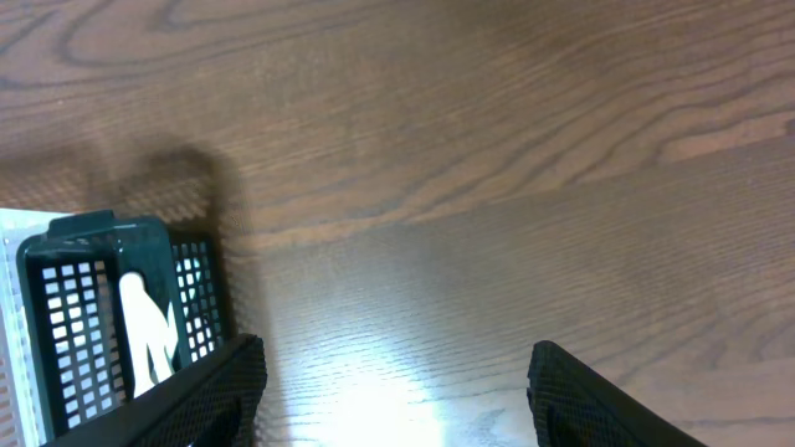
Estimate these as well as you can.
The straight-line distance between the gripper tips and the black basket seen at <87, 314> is 15.1 inches.
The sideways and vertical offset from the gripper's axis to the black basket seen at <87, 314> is 10.9 inches to the left and 6.0 inches down.
